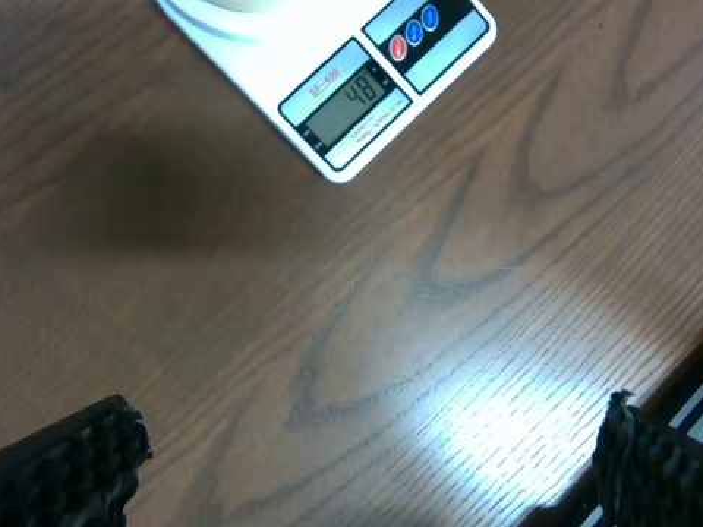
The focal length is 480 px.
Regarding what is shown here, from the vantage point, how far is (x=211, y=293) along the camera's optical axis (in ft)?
1.013

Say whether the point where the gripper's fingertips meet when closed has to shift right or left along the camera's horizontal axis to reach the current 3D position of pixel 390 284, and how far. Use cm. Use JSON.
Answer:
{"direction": "right", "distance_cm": 2.2}

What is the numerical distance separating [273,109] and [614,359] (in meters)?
0.277

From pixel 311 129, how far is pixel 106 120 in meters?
0.135

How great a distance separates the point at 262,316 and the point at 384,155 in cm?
13.2

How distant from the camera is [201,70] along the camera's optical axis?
0.316 m

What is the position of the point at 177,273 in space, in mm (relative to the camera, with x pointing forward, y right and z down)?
(309, -110, 6)

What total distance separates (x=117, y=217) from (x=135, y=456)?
25.0 centimetres

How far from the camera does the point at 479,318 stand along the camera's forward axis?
0.312m

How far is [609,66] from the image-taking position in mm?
323

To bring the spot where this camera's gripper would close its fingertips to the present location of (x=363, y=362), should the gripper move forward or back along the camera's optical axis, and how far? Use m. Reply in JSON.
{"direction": "forward", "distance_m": 0.213}

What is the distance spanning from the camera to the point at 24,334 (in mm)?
305

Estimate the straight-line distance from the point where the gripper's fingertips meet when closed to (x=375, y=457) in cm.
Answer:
23.0

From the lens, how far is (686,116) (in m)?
0.322

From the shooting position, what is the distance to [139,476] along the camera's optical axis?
0.990 ft

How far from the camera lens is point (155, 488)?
0.302 metres

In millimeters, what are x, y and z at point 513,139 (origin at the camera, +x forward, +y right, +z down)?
(318, 110, -84)

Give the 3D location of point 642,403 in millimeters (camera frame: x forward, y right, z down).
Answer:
(310, 197, 95)

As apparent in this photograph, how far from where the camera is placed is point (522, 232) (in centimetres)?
31.5

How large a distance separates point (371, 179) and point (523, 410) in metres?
0.183

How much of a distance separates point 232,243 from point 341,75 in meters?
0.127

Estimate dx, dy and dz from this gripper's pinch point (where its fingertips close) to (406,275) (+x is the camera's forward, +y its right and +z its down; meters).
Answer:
(0.217, 0.033, -0.026)
